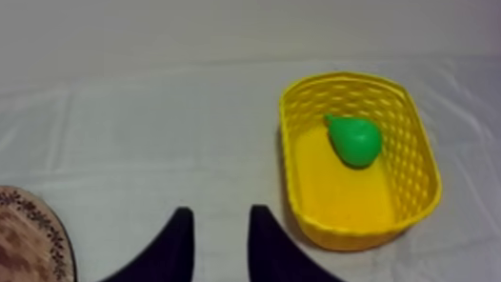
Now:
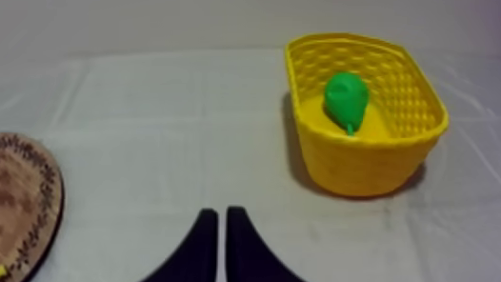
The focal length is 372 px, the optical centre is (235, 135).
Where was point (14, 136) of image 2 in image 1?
[14, 192]
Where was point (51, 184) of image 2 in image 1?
[61, 250]
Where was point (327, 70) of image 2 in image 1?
[324, 105]
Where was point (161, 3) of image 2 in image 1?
[144, 24]
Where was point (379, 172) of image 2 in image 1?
[368, 242]
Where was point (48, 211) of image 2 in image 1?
[63, 279]
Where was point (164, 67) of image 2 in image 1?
[153, 93]
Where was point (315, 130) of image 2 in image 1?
[309, 221]
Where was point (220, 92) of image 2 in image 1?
[213, 127]
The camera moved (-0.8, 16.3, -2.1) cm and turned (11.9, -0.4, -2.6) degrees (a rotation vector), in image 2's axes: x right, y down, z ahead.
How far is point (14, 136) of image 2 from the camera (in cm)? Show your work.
Match in image 1: (14, 192)
Lens distortion: too large to triangulate
Estimated depth ≈ 47.1 cm
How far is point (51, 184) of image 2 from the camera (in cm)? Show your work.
Match in image 1: (61, 250)
Lens distortion: too large to triangulate
Estimated depth ≈ 40.7 cm
